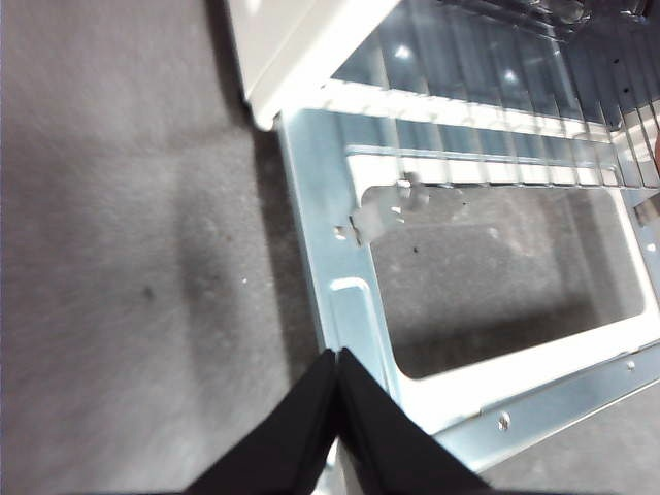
Depth reading at the spot at pixel (322, 96)?
Approx. 20 centimeters
In this picture, how far from the camera is the spot at pixel (145, 249)?
Approx. 19 centimeters
Please determine how far apart the spot at pixel (619, 425) and the spot at pixel (100, 243) are.
Approx. 35 centimeters
Camera-to-spot at pixel (410, 288) range?
Approx. 26 centimeters
Could you estimate how far the spot at pixel (619, 425) is from the camera?
Approx. 33 centimeters
Camera-to-spot at pixel (578, 218) range?
Approx. 38 centimeters
